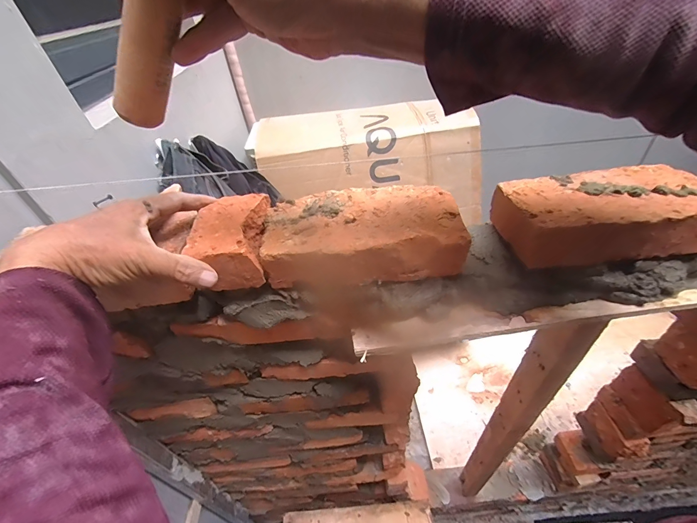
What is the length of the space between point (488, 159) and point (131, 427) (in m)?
1.127

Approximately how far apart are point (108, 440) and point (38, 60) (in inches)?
19.32

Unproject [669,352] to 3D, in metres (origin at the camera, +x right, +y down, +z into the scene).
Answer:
(0.554, 0.157, 0.552)

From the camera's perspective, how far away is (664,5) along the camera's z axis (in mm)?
160

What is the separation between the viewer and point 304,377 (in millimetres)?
429

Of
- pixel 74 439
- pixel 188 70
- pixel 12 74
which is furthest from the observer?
pixel 188 70

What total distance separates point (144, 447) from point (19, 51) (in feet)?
1.808

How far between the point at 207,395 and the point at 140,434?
137 millimetres

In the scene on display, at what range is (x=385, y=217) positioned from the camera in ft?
1.039

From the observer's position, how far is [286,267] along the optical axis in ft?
0.990

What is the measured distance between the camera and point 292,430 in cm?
53.0

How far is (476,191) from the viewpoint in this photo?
3.697 ft

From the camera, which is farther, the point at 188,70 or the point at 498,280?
the point at 188,70

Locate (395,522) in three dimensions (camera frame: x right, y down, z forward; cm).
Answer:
(10.4, 57.9, 71.2)

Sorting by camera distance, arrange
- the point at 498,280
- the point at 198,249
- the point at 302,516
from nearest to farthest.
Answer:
1. the point at 198,249
2. the point at 498,280
3. the point at 302,516

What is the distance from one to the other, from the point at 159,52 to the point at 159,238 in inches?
6.96

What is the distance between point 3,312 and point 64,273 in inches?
1.54

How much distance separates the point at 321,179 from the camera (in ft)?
3.555

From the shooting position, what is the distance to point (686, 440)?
73.7 centimetres

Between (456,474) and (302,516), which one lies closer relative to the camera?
(302,516)

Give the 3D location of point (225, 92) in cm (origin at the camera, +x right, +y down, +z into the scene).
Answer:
(-41.8, -57.4, 108.3)

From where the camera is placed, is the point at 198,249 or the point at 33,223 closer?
the point at 198,249

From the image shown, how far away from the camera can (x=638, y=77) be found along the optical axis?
0.176 meters
